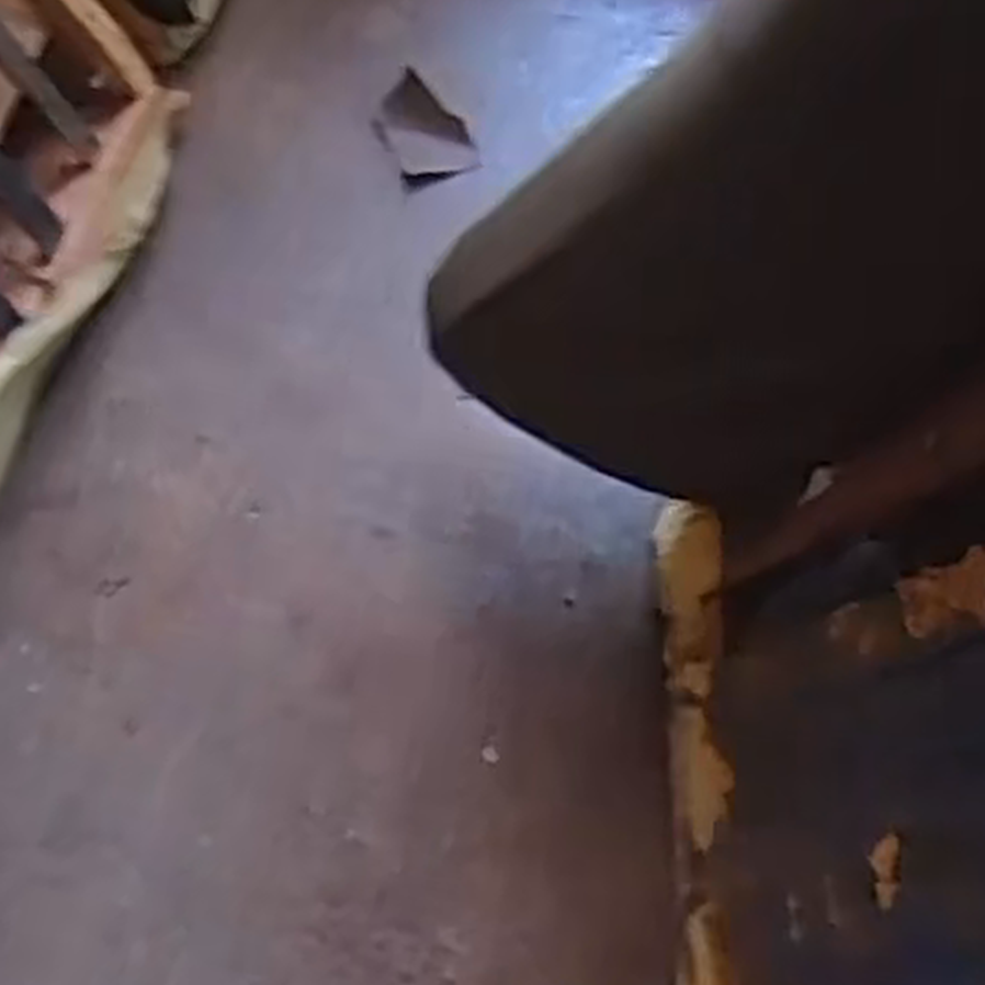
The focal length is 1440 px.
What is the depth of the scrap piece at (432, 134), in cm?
108.6
